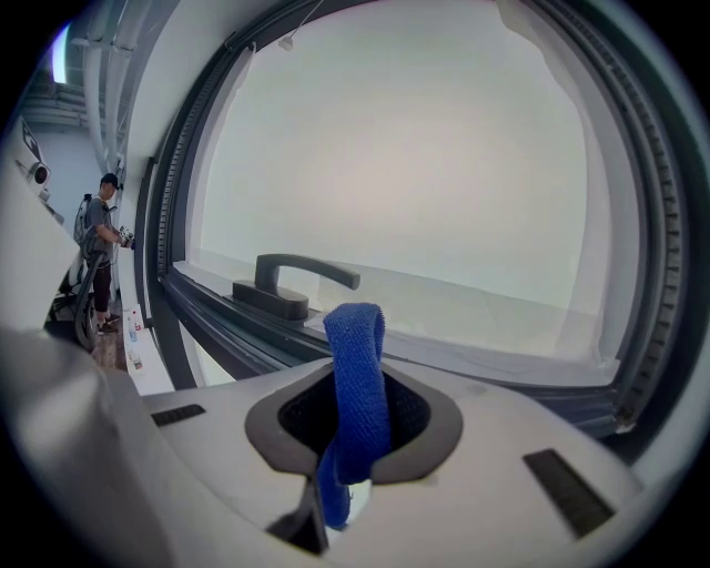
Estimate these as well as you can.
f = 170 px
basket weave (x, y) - no basket weave in this image
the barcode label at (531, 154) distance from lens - not in the image
